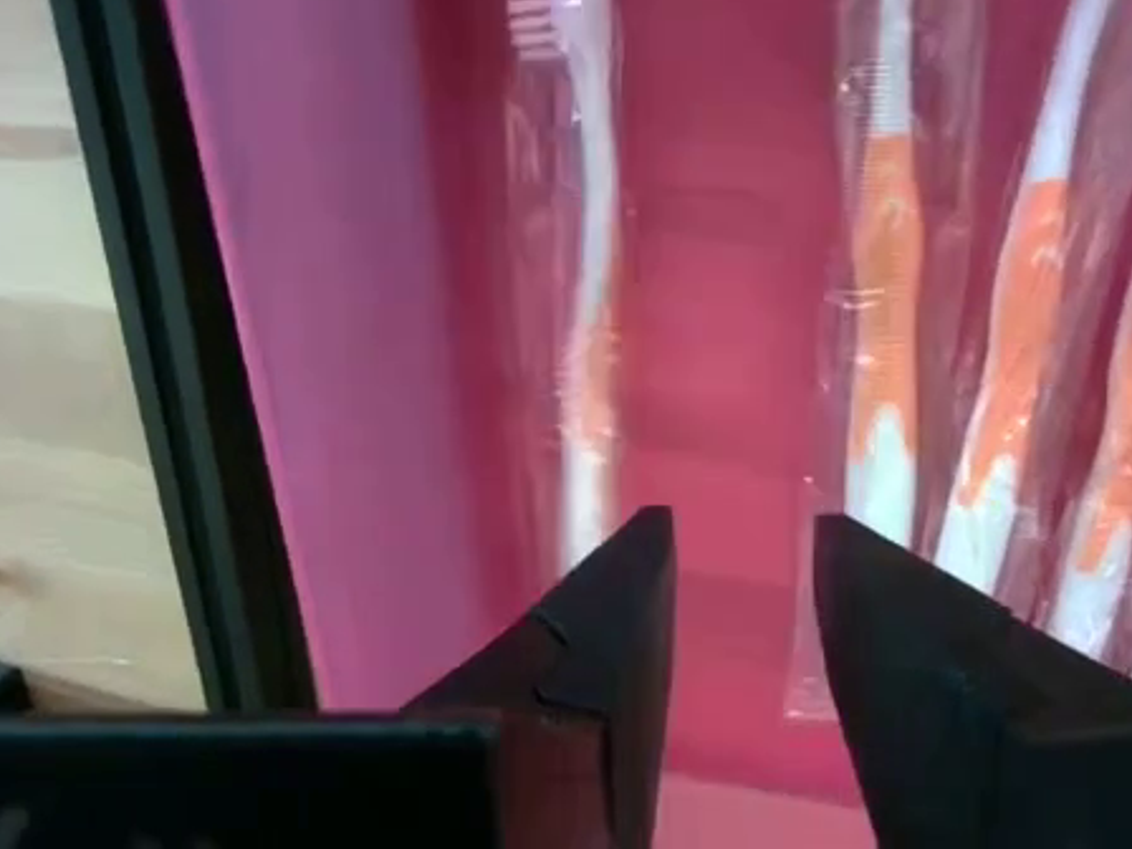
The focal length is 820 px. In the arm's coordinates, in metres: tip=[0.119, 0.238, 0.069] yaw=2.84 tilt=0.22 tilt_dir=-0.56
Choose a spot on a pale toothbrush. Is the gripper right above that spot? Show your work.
Pale toothbrush: pixel (890, 228)
Going straight down, the gripper lands at: (782, 409)
Offset right in the image ≈ 0.019 m
Offset up in the image ≈ 0.037 m
Image right, in the arm's axes = (cos(yaw), sin(yaw)) = (cos(2.84), sin(2.84)) = (-0.955, 0.297)
Image up, in the arm's axes = (-sin(yaw), cos(yaw)) = (-0.297, -0.955)
Move = offset right · image right + offset up · image up = 0.019 · (-0.955, 0.297) + 0.037 · (-0.297, -0.955) = (-0.029, -0.030) m
Target = tip + move = (0.119, 0.238) + (-0.029, -0.030) = (0.090, 0.208) m
Distance to move = √((-0.029)² + (-0.030)²) = 0.042 m
Lined up (within 0.02 m)? 0.042 ≥ 0.02, so no
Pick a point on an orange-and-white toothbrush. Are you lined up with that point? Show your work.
Orange-and-white toothbrush: pixel (1024, 322)
Going straight down, the gripper lands at: (782, 409)
Offset right in the image ≈ 0.043 m
Offset up in the image ≈ 0.022 m
Image right, in the arm's axes = (cos(yaw), sin(yaw)) = (cos(2.84), sin(2.84)) = (-0.955, 0.297)
Image up, in the arm's axes = (-sin(yaw), cos(yaw)) = (-0.297, -0.955)
Move = offset right · image right + offset up · image up = 0.043 · (-0.955, 0.297) + 0.022 · (-0.297, -0.955) = (-0.048, -0.008) m
Target = tip + move = (0.119, 0.238) + (-0.048, -0.008) = (0.071, 0.230) m
Distance to move = √((-0.048)² + (-0.008)²) = 0.049 m
Lined up (within 0.02 m)? 0.049 ≥ 0.02, so no
